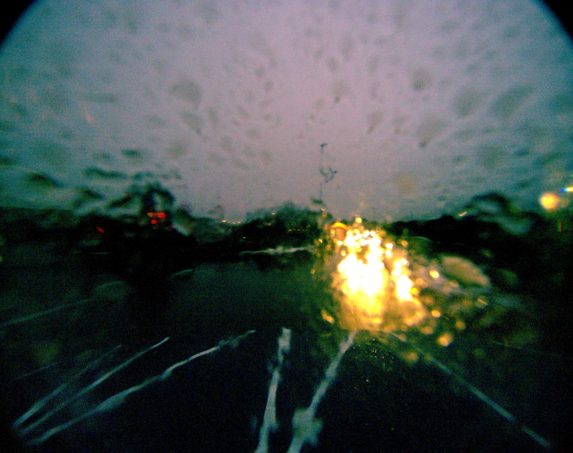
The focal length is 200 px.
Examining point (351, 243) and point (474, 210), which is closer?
point (351, 243)

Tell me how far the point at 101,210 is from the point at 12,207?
6530cm

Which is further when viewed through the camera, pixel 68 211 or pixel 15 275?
pixel 68 211

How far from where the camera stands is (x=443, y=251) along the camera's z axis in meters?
22.3

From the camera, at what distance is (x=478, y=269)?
6.23 metres

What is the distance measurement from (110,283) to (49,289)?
4.81ft

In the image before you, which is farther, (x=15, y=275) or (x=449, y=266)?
(x=15, y=275)

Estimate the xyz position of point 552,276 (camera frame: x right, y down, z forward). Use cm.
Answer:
(305, 55, 231)

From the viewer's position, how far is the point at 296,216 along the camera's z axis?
106 ft

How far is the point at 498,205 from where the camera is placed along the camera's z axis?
63.2m

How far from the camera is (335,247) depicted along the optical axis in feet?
54.9

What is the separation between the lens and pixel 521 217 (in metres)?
17.2

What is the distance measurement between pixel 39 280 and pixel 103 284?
10.3ft

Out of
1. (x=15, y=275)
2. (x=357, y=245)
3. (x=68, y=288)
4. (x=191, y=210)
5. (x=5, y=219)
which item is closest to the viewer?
(x=68, y=288)

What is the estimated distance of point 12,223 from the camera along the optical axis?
55.0 metres

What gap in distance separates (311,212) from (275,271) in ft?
123

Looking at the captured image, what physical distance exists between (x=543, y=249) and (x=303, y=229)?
28034 mm

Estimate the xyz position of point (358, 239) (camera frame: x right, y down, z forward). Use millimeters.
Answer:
(5304, 833, 15082)

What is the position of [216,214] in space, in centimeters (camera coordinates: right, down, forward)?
(-1351, -266, 3844)

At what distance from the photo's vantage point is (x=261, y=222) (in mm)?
29696

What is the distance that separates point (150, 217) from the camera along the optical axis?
566 inches

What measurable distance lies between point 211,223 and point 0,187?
49.5 m

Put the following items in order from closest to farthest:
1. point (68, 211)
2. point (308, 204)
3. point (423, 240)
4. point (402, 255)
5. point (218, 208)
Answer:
point (402, 255) → point (423, 240) → point (218, 208) → point (308, 204) → point (68, 211)
